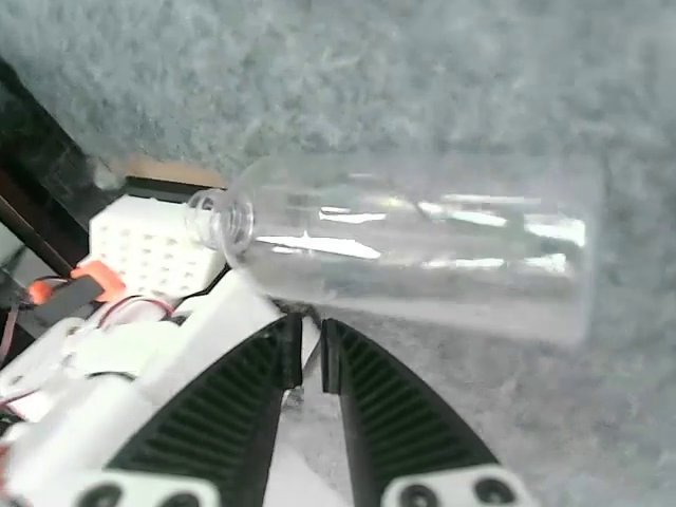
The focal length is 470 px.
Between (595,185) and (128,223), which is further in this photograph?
(128,223)

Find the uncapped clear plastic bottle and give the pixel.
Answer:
(423, 243)

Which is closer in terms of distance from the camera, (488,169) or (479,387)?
(488,169)

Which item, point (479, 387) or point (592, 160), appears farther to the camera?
point (479, 387)

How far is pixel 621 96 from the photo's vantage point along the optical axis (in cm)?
11.3

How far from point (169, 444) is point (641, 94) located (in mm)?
125

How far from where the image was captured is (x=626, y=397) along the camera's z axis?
0.164 metres

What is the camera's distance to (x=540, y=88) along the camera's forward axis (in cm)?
11.8

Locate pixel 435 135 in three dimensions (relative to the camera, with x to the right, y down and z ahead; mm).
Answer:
(25, -34, 134)

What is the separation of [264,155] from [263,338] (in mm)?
67

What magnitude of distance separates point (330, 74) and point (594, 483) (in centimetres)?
18.7

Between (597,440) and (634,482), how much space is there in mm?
25

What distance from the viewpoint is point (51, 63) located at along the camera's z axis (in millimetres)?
171

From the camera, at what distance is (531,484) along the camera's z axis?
0.684ft

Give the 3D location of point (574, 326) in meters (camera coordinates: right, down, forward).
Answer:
(0.073, 0.023, 0.154)

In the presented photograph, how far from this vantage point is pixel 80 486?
7.2cm

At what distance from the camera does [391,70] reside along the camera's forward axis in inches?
5.04

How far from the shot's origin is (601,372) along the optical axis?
162 mm
